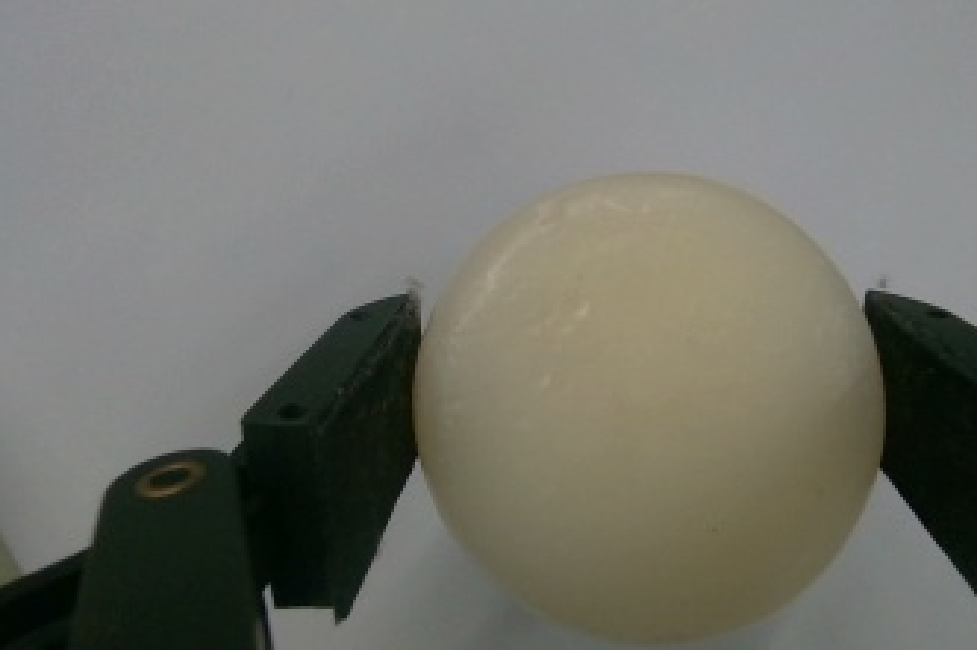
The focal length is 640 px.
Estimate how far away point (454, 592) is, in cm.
14.5
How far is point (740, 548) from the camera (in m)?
0.08
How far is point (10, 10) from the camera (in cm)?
22.9
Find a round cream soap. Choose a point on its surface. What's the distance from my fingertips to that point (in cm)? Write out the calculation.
Where the fingertips would meet: at (628, 339), depth ≈ 11.4 cm
Round cream soap: at (648, 407), depth ≈ 7.8 cm
Forward = object depth - fingertip depth = 7.8 - 11.4 = -3.6 cm
Right of the fingertips ≈ 0.0 cm
Down from the fingertips ≈ 0.6 cm
Straight-line distance = √(forward² + right² + down²) = √((-3.6)² + 0.0² + 0.6²) = 3.6 cm
